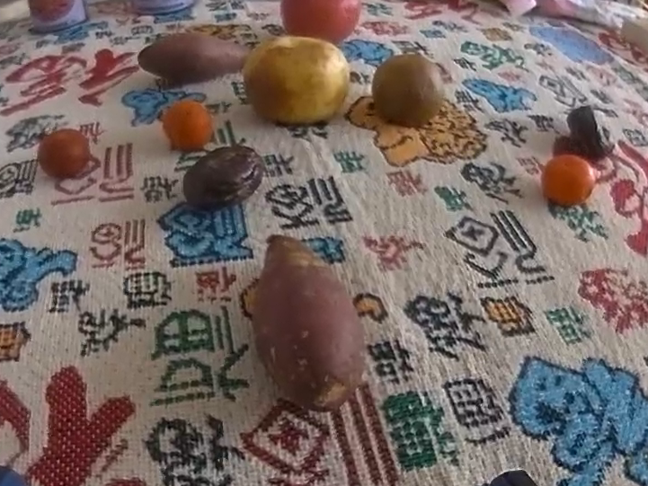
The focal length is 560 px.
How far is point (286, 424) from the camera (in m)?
0.20
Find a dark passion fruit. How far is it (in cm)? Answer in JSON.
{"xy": [223, 175], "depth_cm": 26.5}
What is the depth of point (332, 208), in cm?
28.0
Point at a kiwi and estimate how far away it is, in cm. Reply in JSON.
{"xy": [405, 85], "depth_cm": 31.4}
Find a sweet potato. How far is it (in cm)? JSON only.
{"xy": [308, 319], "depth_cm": 18.6}
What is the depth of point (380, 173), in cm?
30.1
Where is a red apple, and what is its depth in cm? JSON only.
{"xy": [320, 7], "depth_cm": 39.2}
